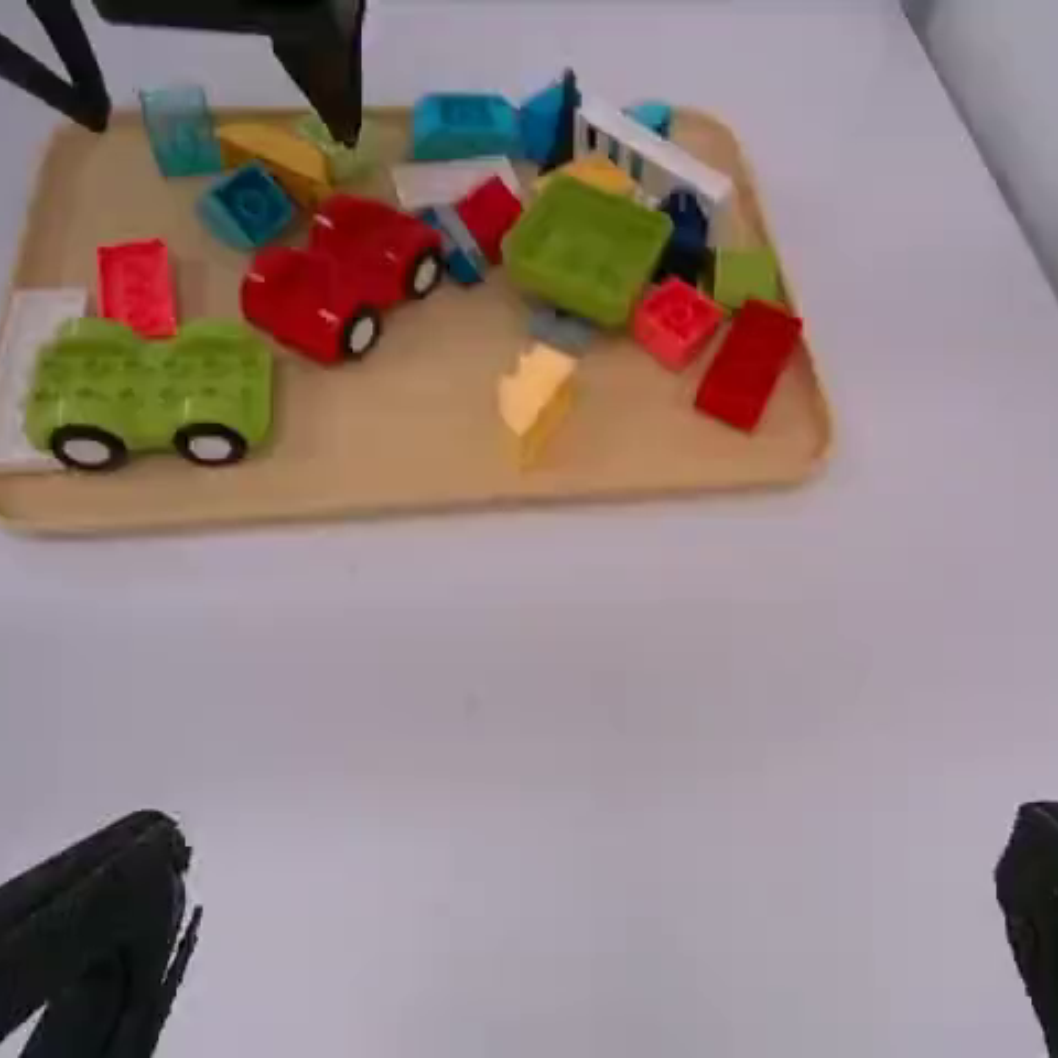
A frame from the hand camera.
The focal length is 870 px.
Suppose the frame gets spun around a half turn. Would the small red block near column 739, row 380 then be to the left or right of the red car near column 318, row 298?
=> left
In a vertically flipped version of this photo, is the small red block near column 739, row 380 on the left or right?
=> right
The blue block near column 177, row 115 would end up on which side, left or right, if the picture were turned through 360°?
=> left
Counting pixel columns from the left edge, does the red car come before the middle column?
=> yes
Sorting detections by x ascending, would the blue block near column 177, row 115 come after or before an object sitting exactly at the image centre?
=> before
